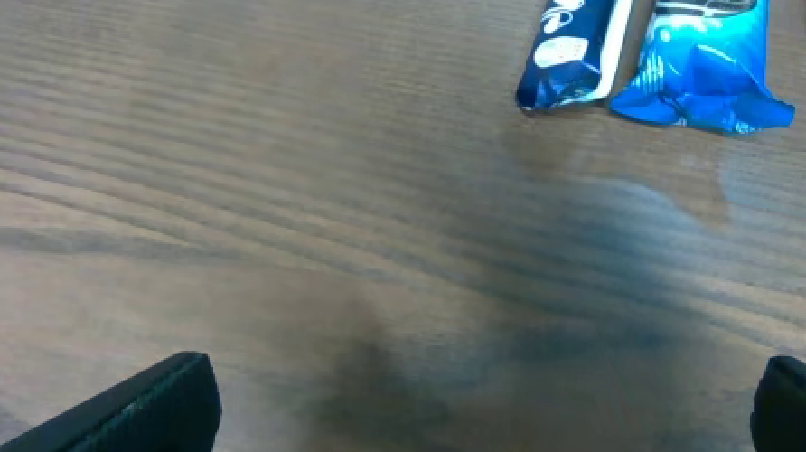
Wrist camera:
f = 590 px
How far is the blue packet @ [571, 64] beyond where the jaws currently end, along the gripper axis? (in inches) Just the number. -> 5.3
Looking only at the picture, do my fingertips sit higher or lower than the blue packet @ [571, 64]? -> Lower
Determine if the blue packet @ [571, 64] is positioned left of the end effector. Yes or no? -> No
